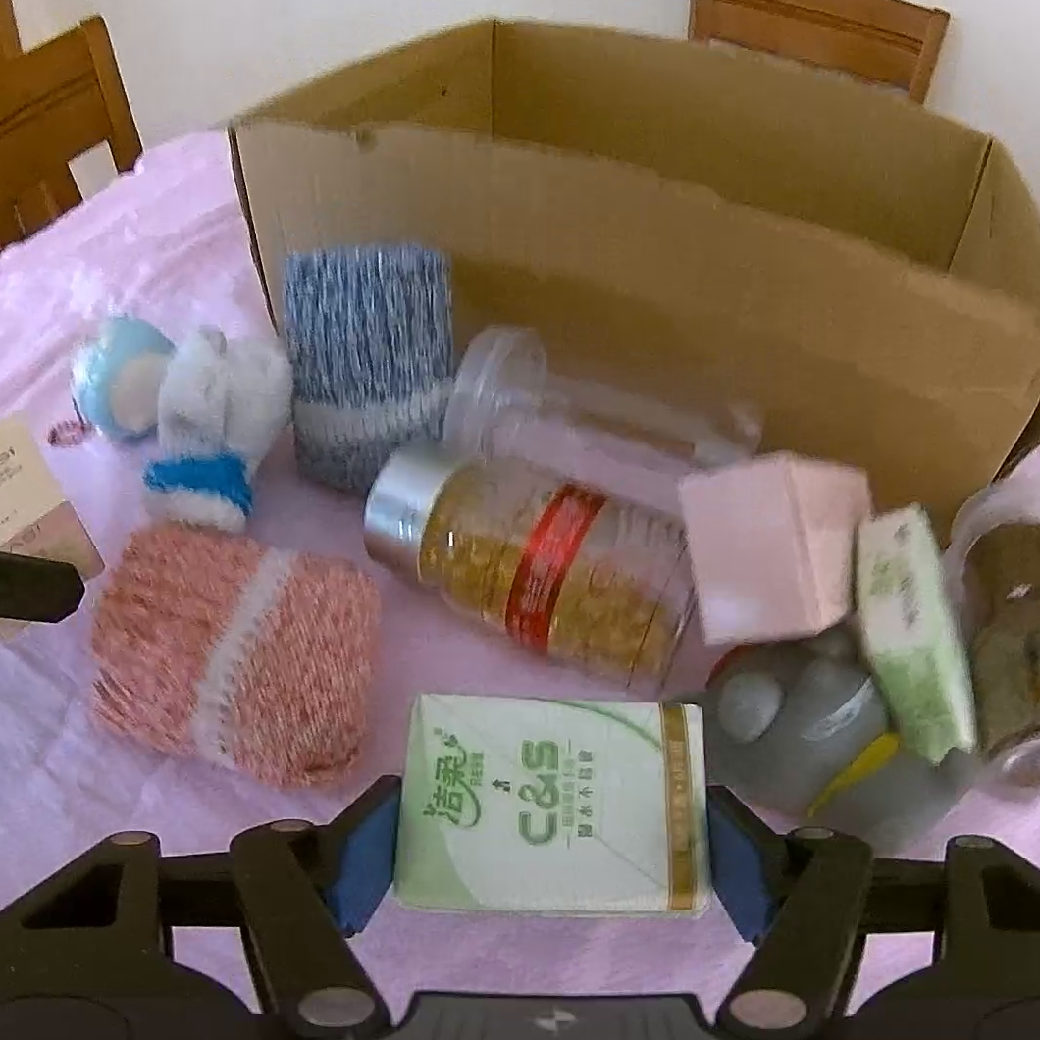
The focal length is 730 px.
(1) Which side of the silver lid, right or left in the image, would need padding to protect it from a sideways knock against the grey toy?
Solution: right
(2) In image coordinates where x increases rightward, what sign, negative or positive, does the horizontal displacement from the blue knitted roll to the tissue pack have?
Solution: positive
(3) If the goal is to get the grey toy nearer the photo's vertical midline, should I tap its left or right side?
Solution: right
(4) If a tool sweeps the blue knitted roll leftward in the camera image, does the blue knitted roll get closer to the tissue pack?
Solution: no
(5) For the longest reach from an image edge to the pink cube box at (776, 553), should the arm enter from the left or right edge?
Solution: left
